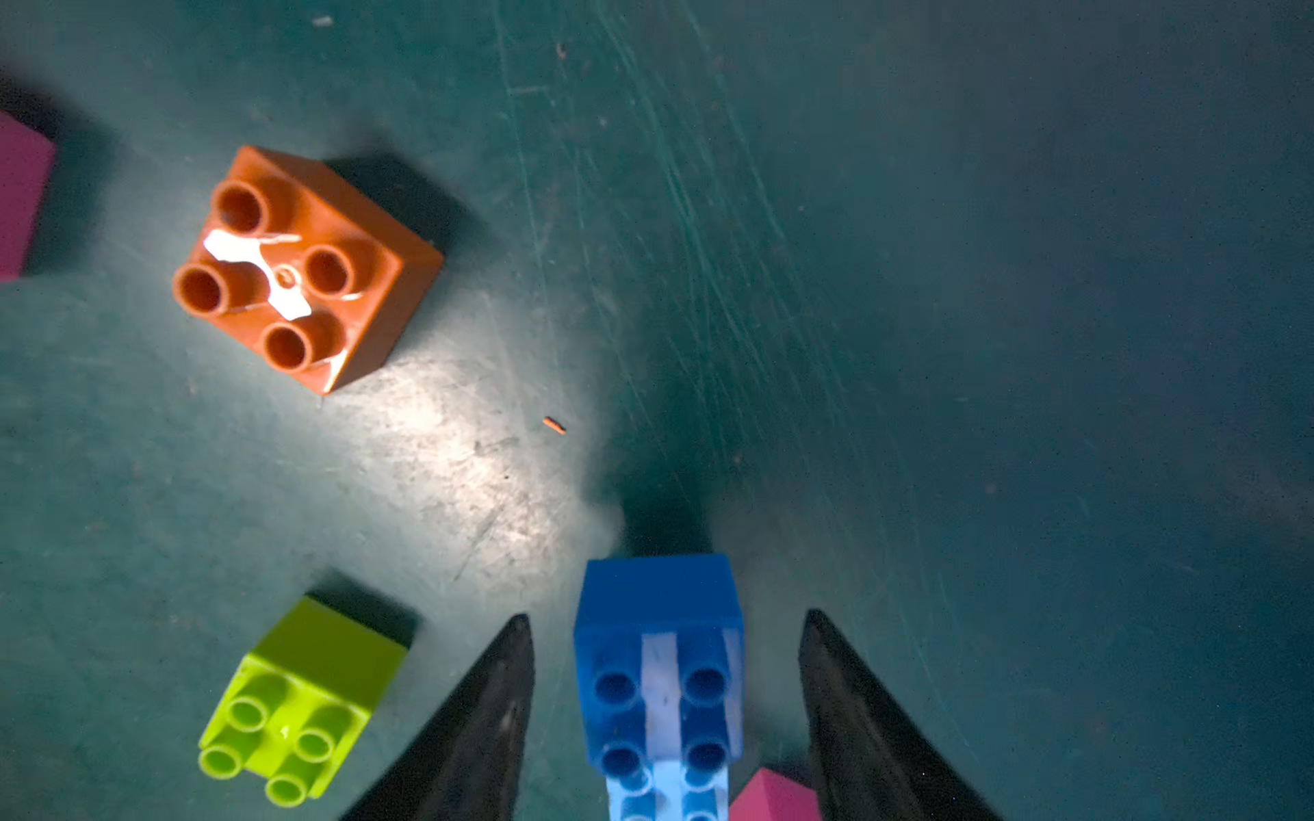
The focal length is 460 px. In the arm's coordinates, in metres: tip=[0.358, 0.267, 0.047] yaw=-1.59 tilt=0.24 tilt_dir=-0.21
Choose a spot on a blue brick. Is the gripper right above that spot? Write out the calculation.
Blue brick: pixel (653, 683)
Spot straight below the gripper: (677, 666)
Error right in the image ≈ -0.005 m
Error up in the image ≈ 0.001 m
Image right, in the arm's axes = (cos(yaw), sin(yaw)) = (cos(-1.59), sin(-1.59)) = (-0.019, -1.000)
Image up, in the arm's axes = (-sin(yaw), cos(yaw)) = (1.000, -0.019)
Move = error right * image right + error up * image up = -0.005 * (-0.019, -1.000) + 0.001 * (1.000, -0.019) = (0.001, 0.005) m
Goal = tip + move = (0.358, 0.267) + (0.001, 0.005) = (0.359, 0.272) m
Length of the move = sqrt(0.001^2 + 0.005^2) = 0.005 m
Lined up (within 0.02 m)? 0.005 < 0.02, so yes
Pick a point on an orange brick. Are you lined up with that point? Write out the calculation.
Orange brick: pixel (299, 271)
Spot straight below the gripper: (677, 666)
Error right in the image ≈ -0.072 m
Error up in the image ≈ 0.073 m
Image right, in the arm's axes = (cos(yaw), sin(yaw)) = (cos(-1.59), sin(-1.59)) = (-0.019, -1.000)
Image up, in the arm's axes = (-sin(yaw), cos(yaw)) = (1.000, -0.019)
Move = error right * image right + error up * image up = -0.072 * (-0.019, -1.000) + 0.073 * (1.000, -0.019) = (0.074, 0.071) m
Goal = tip + move = (0.358, 0.267) + (0.074, 0.071) = (0.432, 0.338) m
Length of the move = sqrt(0.074^2 + 0.071^2) = 0.103 m
Lined up (within 0.02 m)? 0.103 >= 0.02, so no
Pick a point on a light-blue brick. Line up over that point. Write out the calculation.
Light-blue brick: pixel (669, 789)
Spot straight below the gripper: (677, 666)
Error right in the image ≈ -0.002 m
Error up in the image ≈ -0.025 m
Image right, in the arm's axes = (cos(yaw), sin(yaw)) = (cos(-1.59), sin(-1.59)) = (-0.019, -1.000)
Image up, in the arm's axes = (-sin(yaw), cos(yaw)) = (1.000, -0.019)
Move = error right * image right + error up * image up = -0.002 * (-0.019, -1.000) + (-0.025) * (1.000, -0.019) = (-0.025, 0.002) m
Goal = tip + move = (0.358, 0.267) + (-0.025, 0.002) = (0.333, 0.269) m
Length of the move = sqrt((-0.025)^2 + 0.002^2) = 0.025 m
Lined up before moving (within 0.02 m)? 0.025 >= 0.02, so no
